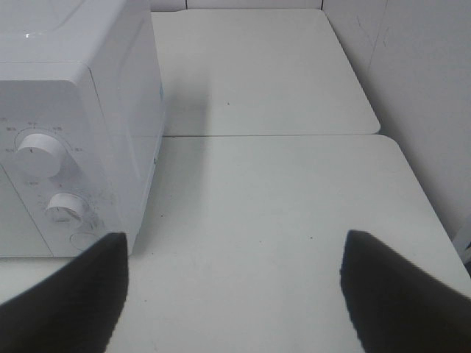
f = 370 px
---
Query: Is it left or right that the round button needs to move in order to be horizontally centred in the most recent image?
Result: right
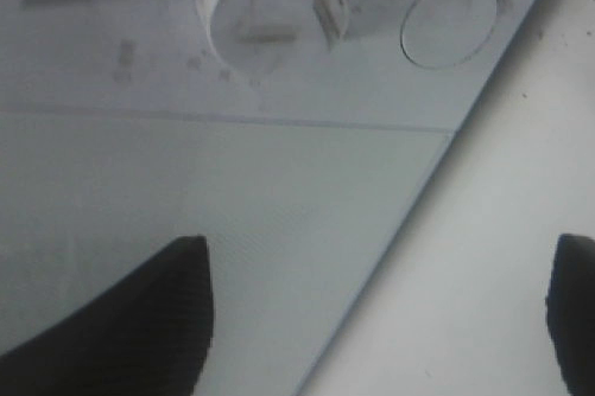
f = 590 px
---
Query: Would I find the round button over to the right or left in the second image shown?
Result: right
